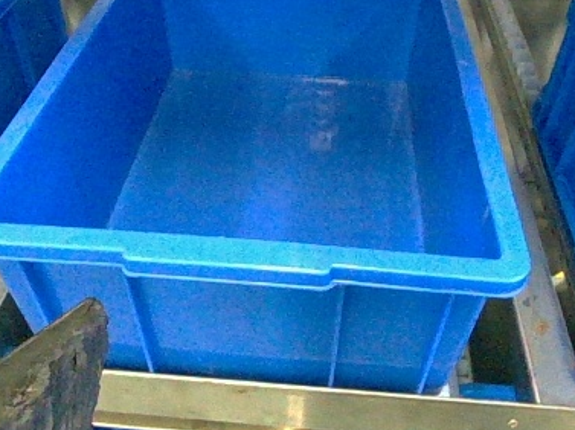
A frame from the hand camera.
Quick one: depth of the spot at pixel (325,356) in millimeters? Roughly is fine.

approximately 432 mm

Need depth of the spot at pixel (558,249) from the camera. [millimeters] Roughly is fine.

approximately 556 mm

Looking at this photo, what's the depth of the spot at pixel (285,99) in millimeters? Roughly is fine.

approximately 773 mm

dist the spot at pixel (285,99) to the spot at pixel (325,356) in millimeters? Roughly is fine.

approximately 422 mm

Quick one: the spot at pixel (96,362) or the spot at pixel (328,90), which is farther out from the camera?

the spot at pixel (328,90)

